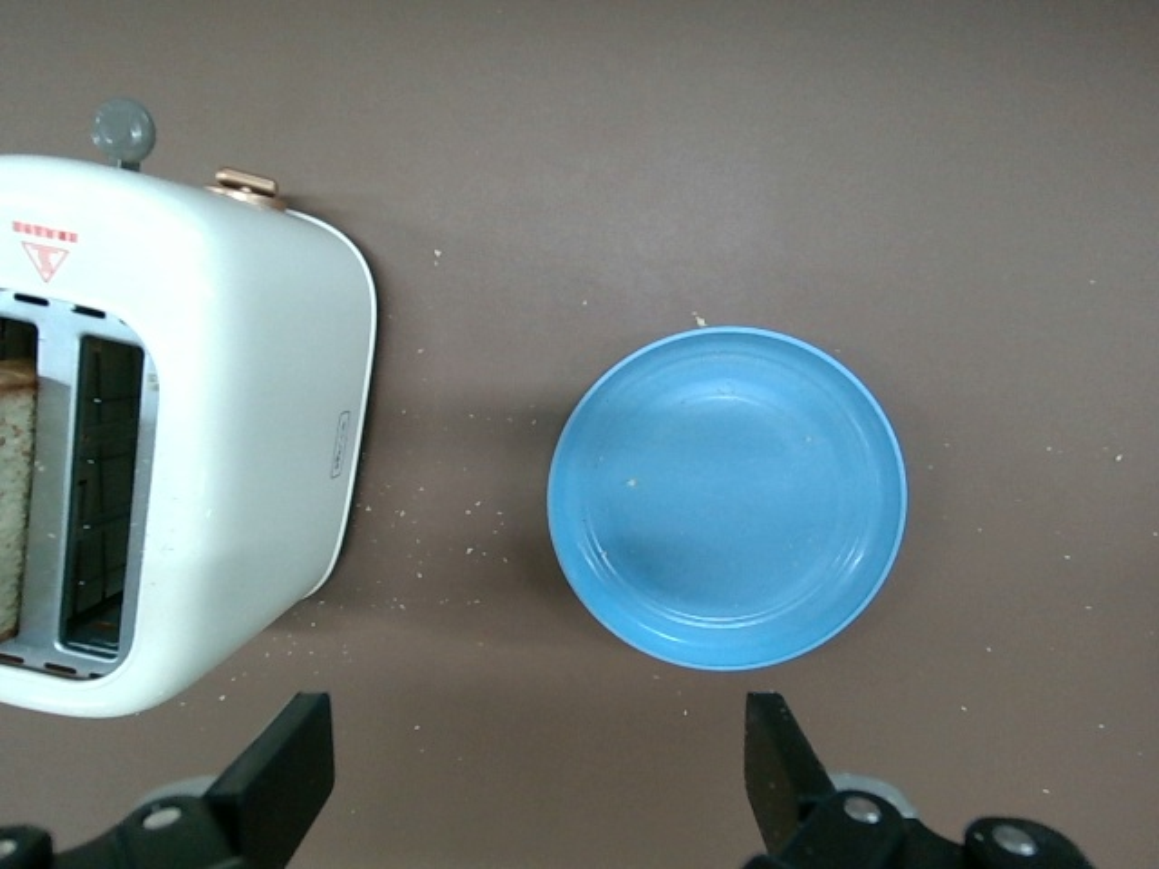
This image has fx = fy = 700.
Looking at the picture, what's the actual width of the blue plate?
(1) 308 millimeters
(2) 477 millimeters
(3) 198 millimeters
3
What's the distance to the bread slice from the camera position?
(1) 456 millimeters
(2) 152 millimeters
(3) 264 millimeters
3
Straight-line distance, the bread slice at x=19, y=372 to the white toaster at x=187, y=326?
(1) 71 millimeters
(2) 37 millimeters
1
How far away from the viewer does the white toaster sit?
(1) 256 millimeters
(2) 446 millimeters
1
